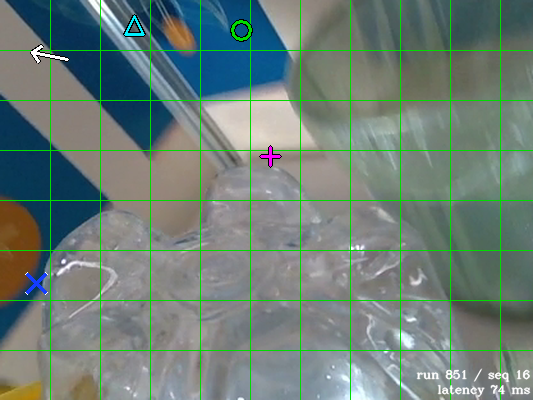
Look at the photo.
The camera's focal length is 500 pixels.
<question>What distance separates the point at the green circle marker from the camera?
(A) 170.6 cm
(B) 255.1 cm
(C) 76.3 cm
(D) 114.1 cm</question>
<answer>C</answer>
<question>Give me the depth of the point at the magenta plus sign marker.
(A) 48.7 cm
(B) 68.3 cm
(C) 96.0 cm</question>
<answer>C</answer>
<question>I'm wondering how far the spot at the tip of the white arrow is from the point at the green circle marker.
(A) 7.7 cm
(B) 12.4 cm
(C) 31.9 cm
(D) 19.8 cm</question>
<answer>C</answer>
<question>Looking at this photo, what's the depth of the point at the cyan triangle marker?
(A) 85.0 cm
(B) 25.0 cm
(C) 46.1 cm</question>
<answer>A</answer>
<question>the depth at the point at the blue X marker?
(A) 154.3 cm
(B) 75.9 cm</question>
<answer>B</answer>
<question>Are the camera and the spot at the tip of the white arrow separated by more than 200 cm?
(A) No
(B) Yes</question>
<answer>A</answer>
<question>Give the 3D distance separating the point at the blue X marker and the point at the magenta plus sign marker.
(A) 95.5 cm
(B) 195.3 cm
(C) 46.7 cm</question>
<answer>C</answer>
